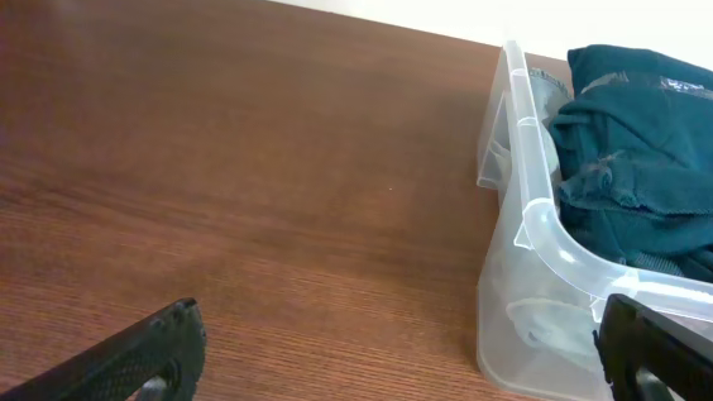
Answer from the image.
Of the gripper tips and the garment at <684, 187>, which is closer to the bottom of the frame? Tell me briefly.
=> The gripper tips are nearer the bottom of the frame than the garment at <684, 187>.
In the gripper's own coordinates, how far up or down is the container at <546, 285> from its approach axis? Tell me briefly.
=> Shift 3.2 centimeters down.
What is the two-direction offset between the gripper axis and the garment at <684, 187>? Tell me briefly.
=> You'd move 13.9 centimeters right and 2.3 centimeters down.
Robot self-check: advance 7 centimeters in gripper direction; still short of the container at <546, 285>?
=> no
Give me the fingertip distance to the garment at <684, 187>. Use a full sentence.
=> The Euclidean distance from the gripper fingertips to the garment at <684, 187> is 17.8 centimeters.
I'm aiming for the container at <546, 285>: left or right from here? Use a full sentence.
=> To center on the container at <546, 285>, the arm must translate right.
